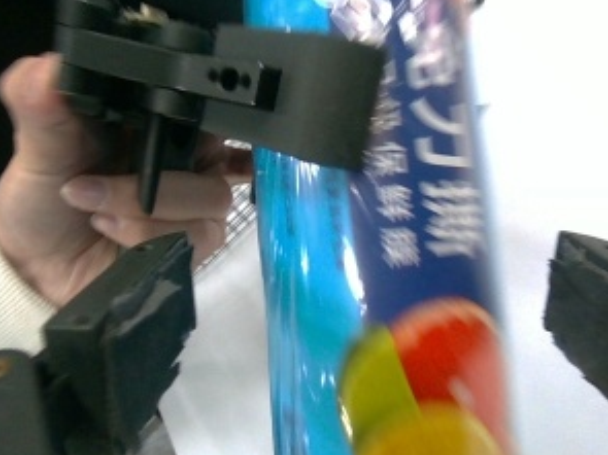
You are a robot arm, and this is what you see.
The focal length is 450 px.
Q1. Tell me whether the spot at 240,379 is closer to the camera than the spot at 155,289. Yes or no?
A1. No

Q2. Which is farther out, the box at 411,239 or the spot at 238,287?
A2. The spot at 238,287

Q3. Is the spot at 559,381 further back in the scene than the spot at 423,437? Yes or no?
A3. Yes

Q4. Distance from camera to the spot at 431,299: does it exceed 7 in? Yes or no?
A4. No

Q5. camera to the spot at 444,229 distance pls
Round it.
A5. Approximately 4 in

Q6. How far do you reckon the spot at 431,299 is from the spot at 240,379? Round it.
A6. Approximately 8 in

